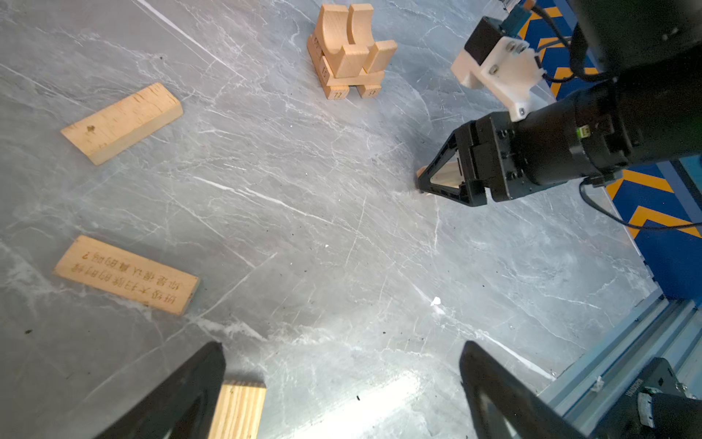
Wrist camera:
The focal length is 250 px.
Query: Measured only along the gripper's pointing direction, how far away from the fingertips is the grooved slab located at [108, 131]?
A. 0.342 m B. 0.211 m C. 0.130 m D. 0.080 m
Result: C
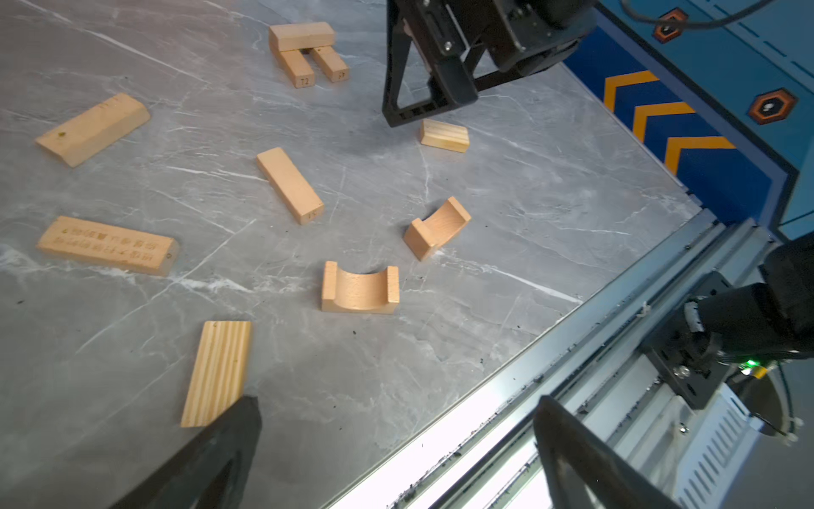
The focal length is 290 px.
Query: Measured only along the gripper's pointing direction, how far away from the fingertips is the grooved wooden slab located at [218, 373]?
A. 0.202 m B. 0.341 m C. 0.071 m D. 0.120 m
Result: C
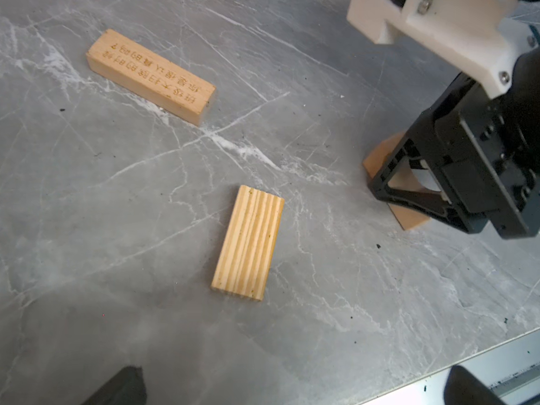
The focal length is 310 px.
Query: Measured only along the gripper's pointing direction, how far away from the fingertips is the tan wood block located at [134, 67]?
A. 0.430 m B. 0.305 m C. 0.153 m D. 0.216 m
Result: C
